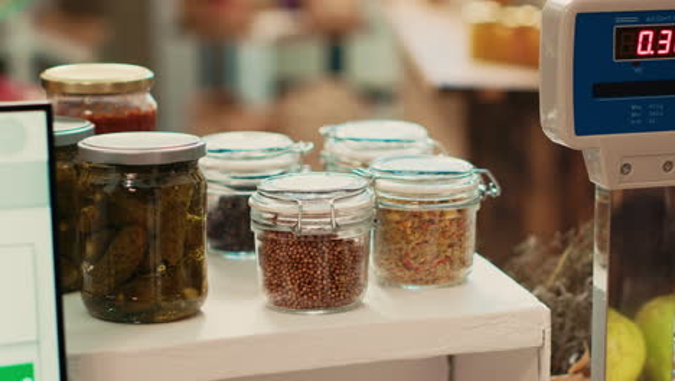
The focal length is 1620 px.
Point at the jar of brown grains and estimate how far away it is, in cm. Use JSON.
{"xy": [313, 240], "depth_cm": 115.3}
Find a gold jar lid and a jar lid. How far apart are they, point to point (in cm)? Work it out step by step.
Gold jar lid: at (97, 78), depth ≈ 127.4 cm
Jar lid: at (426, 175), depth ≈ 120.7 cm
Difference in the image plane ≈ 26.7 cm
Depth difference = 127.4 − 120.7 = 6.7 cm
Straight-line distance = √(difference in the image plane² + depth difference²) = √(26.7² + 6.7²) = 27.5 cm
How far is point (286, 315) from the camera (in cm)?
116.4
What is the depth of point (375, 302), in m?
1.190
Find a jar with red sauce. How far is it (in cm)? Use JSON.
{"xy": [104, 95], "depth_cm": 127.6}
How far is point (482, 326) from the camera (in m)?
1.167
